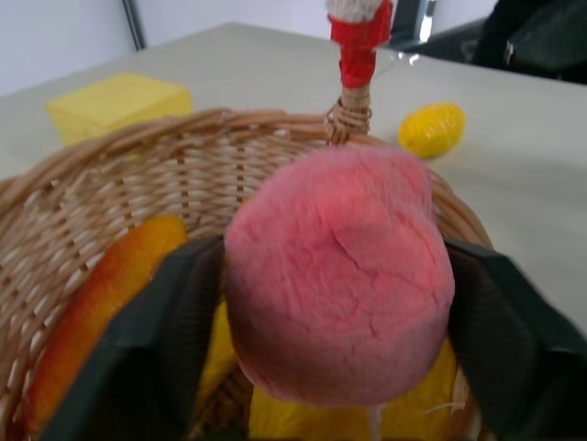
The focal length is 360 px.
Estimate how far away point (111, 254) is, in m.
0.19
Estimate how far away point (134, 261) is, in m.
0.18
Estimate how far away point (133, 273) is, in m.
0.18
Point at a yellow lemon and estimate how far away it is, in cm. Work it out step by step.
Position in the image: (431, 129)
Edges: (402, 146), (464, 115)
Span in pixels = √((464 − 402)² + (146 − 115)²) = 69 px
Real span ≈ 6.7 cm
Depth = focal length × real span ÷ span in pixels = 360 × 6.7 ÷ 69 = 35.0 cm
